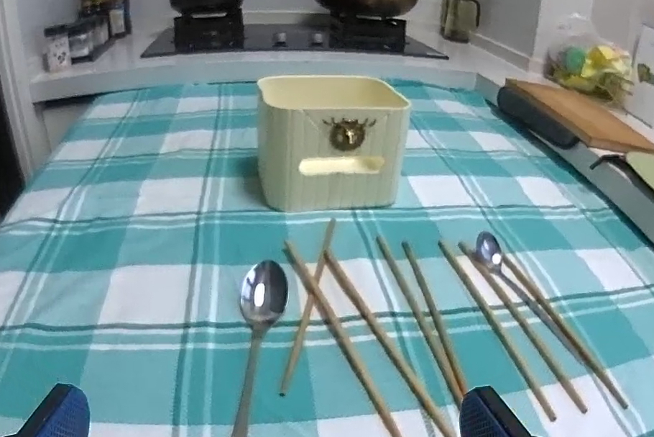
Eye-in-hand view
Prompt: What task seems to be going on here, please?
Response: Sorting or putting away utensils

Prompt: Measure the width of the cream bin @ <331, 150> from the image. (Unit: m) A rough figure will do. Number only.
Response: 0.16

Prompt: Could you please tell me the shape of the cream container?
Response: Boxy with rounded corners

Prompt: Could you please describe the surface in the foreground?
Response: It is covered with a teal and white checked cloth.

